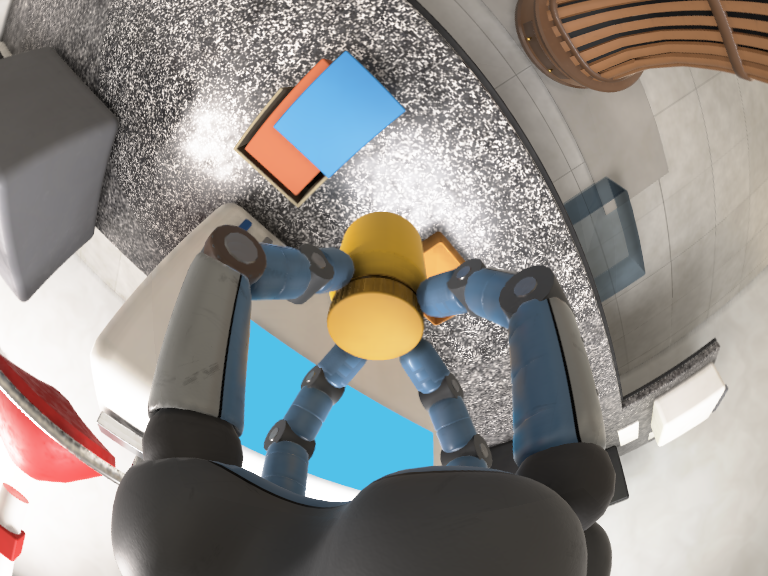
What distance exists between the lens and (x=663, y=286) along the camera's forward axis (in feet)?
5.571

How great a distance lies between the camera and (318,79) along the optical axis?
1.239ft

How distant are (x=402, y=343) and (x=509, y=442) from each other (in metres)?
1.609

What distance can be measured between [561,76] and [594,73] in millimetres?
180

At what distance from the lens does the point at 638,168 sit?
1191mm

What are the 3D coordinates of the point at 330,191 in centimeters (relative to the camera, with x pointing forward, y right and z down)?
(60.5, -11.5, -20.7)

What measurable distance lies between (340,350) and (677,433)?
7.827 feet

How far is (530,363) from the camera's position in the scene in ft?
0.215

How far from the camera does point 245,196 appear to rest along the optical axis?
0.618 meters

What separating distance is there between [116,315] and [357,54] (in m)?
0.590

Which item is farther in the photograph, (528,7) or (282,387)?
(528,7)

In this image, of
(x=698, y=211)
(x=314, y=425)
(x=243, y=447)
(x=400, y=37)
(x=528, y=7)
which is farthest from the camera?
(x=698, y=211)

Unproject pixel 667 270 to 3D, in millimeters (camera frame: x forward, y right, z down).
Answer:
(1599, 2289, -141)

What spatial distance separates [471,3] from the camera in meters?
0.846

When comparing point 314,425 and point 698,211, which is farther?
point 698,211

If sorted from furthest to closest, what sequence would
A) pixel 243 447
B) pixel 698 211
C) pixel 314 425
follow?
1. pixel 698 211
2. pixel 243 447
3. pixel 314 425

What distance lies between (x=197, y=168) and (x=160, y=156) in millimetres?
129

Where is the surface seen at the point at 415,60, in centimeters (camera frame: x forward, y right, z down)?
(42.2, 5.7, -41.2)

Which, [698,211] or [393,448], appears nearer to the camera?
[393,448]

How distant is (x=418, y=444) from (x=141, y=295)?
637mm

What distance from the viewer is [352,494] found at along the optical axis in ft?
1.505

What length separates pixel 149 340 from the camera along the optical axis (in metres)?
0.322

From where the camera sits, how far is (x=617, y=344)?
2160mm
